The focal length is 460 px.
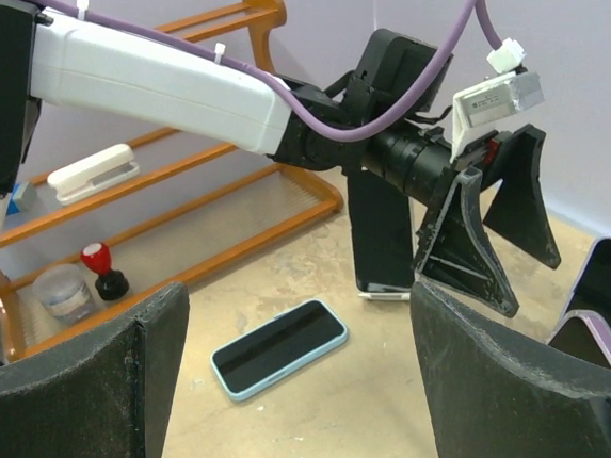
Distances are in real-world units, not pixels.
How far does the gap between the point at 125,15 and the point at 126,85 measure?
1.281 ft

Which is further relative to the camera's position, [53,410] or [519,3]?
[519,3]

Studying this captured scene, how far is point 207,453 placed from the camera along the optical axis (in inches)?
17.39

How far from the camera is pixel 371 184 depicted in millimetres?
518

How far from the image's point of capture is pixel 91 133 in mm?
672

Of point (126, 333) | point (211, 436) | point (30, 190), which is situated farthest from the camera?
point (30, 190)

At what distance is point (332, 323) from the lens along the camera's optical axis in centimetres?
53.8

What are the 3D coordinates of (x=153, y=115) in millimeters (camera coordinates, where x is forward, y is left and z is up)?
(337, 110, 82)

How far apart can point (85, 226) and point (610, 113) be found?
0.75 meters

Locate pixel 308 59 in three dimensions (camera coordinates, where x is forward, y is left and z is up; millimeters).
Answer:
(820, -6, 298)

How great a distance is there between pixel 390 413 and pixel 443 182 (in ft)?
0.78

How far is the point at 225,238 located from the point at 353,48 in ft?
1.41

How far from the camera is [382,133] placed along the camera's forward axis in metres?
0.40

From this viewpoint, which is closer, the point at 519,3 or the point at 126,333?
the point at 126,333

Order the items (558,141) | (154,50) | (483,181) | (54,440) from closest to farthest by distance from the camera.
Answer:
(54,440) < (154,50) < (483,181) < (558,141)

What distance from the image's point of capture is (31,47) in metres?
0.28

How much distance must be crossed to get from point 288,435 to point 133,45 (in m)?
0.36

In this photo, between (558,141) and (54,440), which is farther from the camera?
(558,141)

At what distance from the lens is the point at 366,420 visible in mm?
447

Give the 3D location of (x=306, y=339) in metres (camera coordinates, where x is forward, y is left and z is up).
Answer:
(0.526, -0.001, -0.126)

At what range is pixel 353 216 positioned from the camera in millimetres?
535

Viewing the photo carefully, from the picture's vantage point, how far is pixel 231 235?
0.71 metres

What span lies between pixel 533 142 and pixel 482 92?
0.10m
